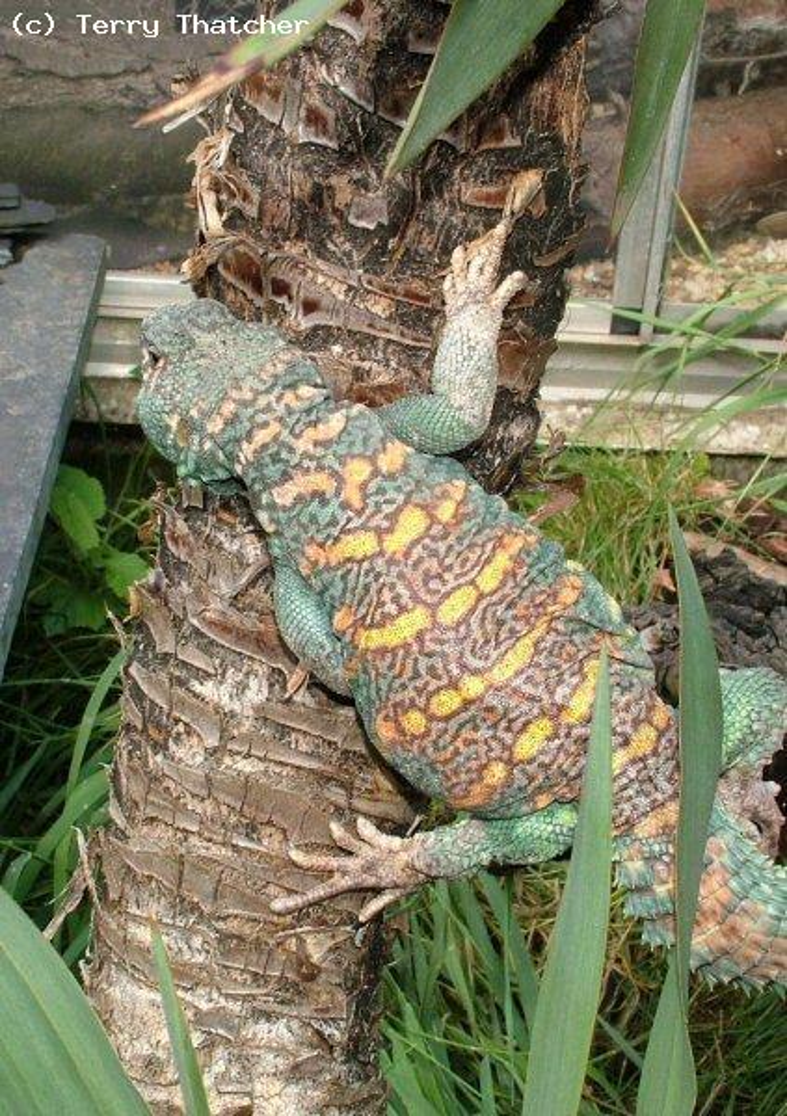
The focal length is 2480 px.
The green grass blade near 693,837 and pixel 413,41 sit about 254 mm from each other.
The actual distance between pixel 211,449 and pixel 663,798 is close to 185 mm.
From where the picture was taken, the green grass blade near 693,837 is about 644 mm away.
